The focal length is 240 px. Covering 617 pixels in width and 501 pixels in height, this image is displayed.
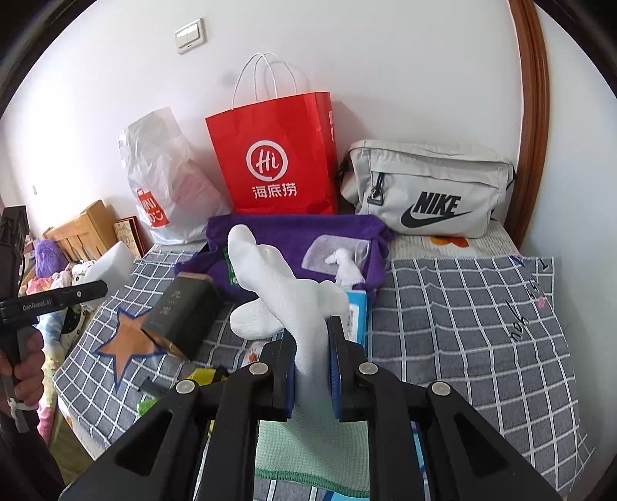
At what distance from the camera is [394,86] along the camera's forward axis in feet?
1.240

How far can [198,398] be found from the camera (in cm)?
6.2

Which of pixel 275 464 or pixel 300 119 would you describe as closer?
pixel 275 464

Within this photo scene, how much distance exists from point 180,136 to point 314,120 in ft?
0.930

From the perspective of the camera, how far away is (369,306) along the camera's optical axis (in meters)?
0.294

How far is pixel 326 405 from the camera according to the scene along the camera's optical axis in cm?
9.3

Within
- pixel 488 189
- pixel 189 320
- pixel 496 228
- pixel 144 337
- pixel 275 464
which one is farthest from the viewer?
pixel 496 228

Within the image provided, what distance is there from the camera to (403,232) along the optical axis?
44.0 centimetres

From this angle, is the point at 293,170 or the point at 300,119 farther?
the point at 293,170

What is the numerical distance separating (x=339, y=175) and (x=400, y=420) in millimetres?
501

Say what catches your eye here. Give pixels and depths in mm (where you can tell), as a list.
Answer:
- purple towel (293, 235): 478 mm
- pale green cloth (313, 450)
- grey Nike pouch (428, 189): 378 mm
- white glove (281, 288): 117 mm

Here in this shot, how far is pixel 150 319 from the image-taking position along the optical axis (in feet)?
0.907

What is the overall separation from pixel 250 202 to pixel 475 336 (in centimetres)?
49.0

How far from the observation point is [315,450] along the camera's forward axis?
3.72 inches

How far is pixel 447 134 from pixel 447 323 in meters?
0.414

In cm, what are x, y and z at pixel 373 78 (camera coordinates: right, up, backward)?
(12.5, 38.5, -37.6)

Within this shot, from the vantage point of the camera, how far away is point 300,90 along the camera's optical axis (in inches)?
16.44

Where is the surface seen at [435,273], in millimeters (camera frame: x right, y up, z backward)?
(202, -17, -359)
